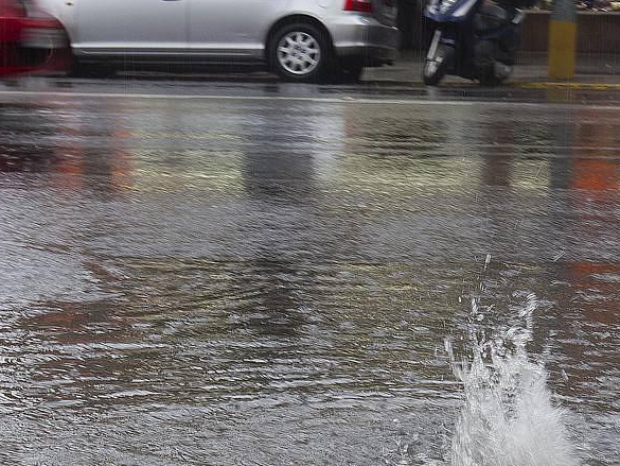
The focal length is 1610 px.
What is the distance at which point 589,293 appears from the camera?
5.70 metres

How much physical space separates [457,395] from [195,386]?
694 mm

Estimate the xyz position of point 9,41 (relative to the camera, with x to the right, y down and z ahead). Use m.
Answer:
(-2.05, -1.30, 10.98)

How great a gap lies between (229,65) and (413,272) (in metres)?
11.2

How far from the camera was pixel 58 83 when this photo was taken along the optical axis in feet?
51.5

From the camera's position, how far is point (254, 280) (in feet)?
19.0

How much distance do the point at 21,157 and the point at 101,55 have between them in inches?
313

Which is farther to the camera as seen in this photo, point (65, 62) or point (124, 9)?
point (124, 9)

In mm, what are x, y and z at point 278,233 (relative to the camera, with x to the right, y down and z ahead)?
(-135, 0, 6828)

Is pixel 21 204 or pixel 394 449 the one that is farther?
pixel 21 204

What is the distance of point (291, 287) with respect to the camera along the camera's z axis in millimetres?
5673

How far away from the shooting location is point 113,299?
541cm

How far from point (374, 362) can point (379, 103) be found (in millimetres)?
8929

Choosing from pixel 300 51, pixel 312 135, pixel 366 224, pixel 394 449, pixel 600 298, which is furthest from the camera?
pixel 300 51

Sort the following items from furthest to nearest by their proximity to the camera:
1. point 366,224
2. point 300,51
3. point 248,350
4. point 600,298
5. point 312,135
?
1. point 300,51
2. point 312,135
3. point 366,224
4. point 600,298
5. point 248,350

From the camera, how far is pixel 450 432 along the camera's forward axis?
3.90 metres

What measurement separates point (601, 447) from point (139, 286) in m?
2.25

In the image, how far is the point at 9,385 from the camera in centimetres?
428

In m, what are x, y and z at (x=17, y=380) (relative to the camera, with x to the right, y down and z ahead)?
(-0.79, 0.40, 4.33)

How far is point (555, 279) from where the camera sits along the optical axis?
5.94 m

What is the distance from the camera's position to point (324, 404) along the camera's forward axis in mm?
4114

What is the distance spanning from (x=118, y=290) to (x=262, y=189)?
2606 millimetres

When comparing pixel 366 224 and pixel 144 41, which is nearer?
pixel 366 224
